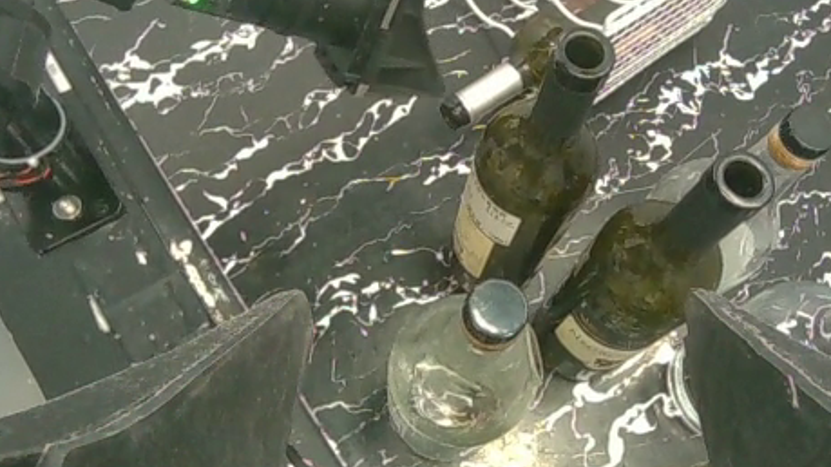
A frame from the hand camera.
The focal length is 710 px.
Seen from the camera, does reaching the black cap at [810, 127] from its right put the hand between the wine bottle at [534, 162] and the black cap at [810, 127]? -> No
If x increases rightward in the image, is the image x of the wine bottle at [534, 162] minus the image x of the black cap at [810, 127] positive or negative? -> Negative
